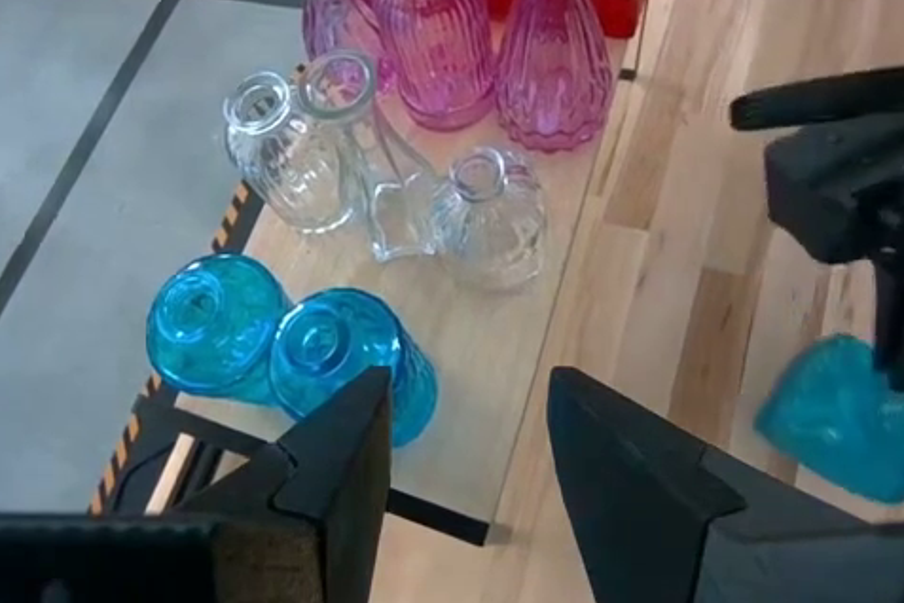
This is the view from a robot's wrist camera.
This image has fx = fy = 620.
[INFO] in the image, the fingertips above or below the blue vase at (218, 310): below
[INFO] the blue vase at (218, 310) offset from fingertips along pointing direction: 160 mm
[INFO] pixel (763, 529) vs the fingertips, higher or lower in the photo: lower
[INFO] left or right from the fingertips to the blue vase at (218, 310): left
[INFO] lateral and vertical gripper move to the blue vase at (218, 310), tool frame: 103 mm to the left and 48 mm down
